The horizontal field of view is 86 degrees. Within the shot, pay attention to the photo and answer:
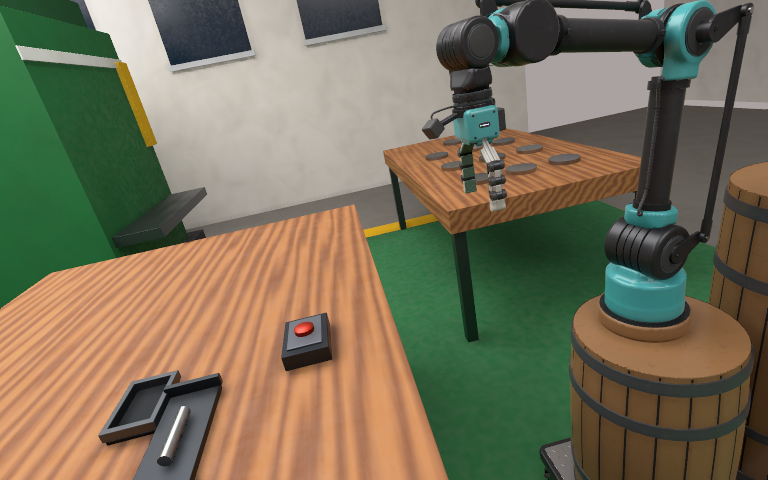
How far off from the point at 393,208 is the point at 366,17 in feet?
7.75

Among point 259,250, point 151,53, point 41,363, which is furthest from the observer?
point 151,53

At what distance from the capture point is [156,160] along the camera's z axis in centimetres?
408.9

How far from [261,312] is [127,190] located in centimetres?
293.5

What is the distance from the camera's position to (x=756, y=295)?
3.216 feet

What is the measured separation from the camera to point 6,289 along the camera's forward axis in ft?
9.70

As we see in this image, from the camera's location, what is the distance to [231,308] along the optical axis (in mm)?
1178

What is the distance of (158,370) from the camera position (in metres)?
0.96

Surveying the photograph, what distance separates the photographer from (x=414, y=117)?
551.9cm

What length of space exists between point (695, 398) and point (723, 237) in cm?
44.8

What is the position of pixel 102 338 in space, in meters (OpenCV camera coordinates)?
(-0.783, 0.274, 1.155)

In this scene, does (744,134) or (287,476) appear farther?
(744,134)

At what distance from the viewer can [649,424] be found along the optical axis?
2.992ft

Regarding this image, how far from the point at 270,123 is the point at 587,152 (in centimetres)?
397.7

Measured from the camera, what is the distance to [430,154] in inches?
123.47

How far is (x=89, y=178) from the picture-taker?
2.91 meters

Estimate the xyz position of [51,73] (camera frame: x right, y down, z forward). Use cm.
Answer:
(-220.7, -110.5, 275.7)

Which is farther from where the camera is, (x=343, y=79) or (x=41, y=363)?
(x=343, y=79)

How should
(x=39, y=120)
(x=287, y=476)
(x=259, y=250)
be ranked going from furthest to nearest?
1. (x=39, y=120)
2. (x=259, y=250)
3. (x=287, y=476)

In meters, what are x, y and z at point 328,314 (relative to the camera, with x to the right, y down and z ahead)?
(-0.140, 0.188, 1.047)

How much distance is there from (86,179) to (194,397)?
2748 millimetres

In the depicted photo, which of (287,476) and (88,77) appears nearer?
(287,476)

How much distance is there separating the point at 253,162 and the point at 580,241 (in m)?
4.04
